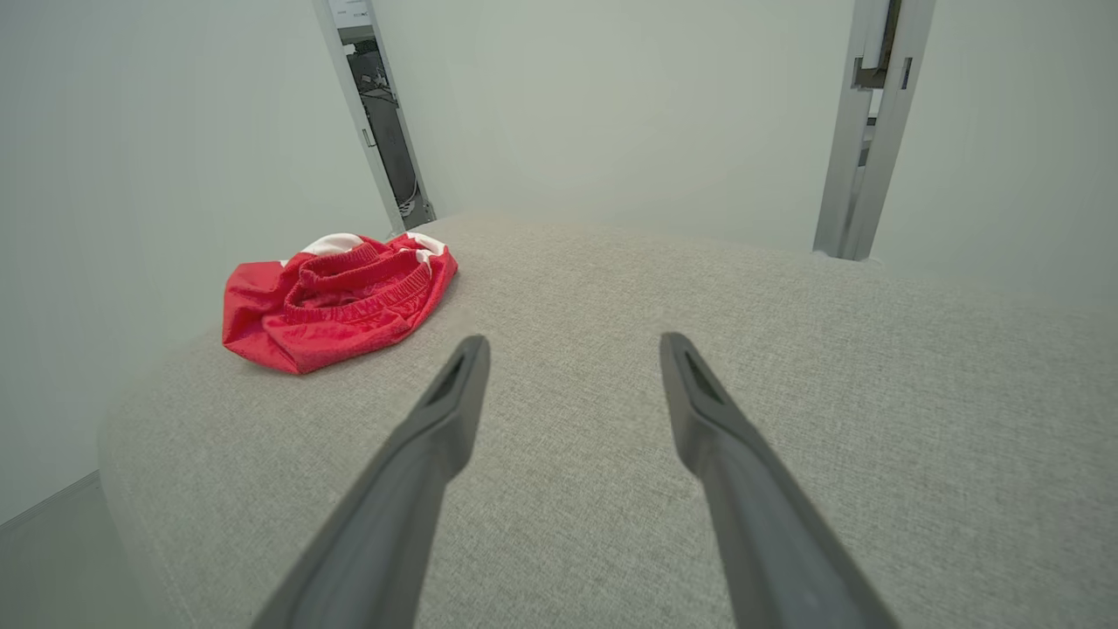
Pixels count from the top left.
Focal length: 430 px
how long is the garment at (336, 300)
Around 19.9 cm.
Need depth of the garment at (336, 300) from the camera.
Around 37.4 cm.
